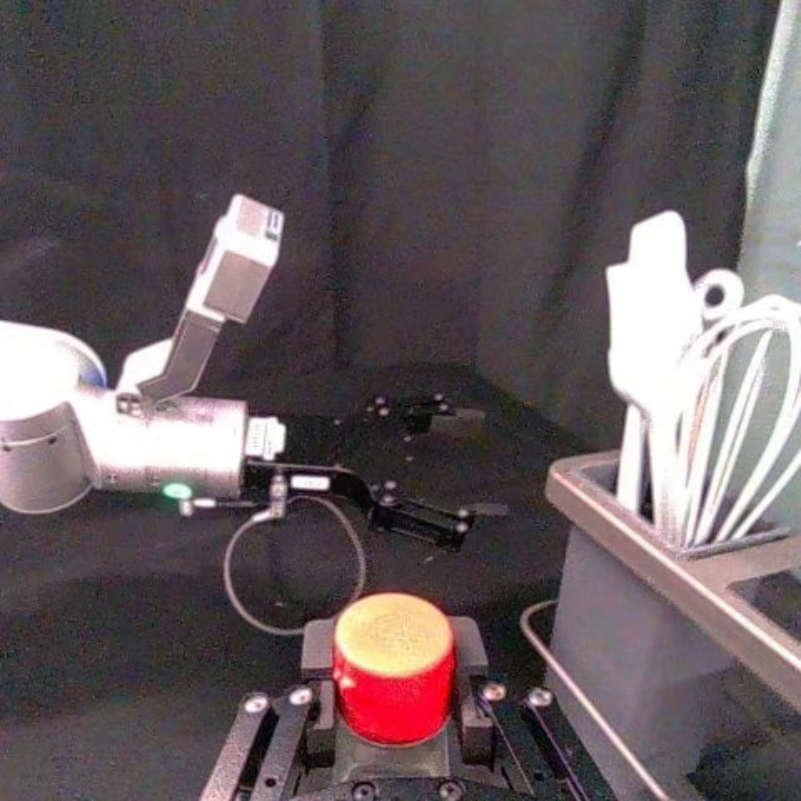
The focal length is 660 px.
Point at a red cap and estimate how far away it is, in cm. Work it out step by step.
Pixel: (392, 643)
Opposite edges: (393, 593), (393, 743)
Apparent span = 743 - 593 = 150 px
True span: about 3.1 cm
Depth = focal length * true span / apparent span = 660 * 3.1 / 150 = 13.6 cm
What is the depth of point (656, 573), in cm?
21.7
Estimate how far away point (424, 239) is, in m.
0.800
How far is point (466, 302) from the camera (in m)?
0.848
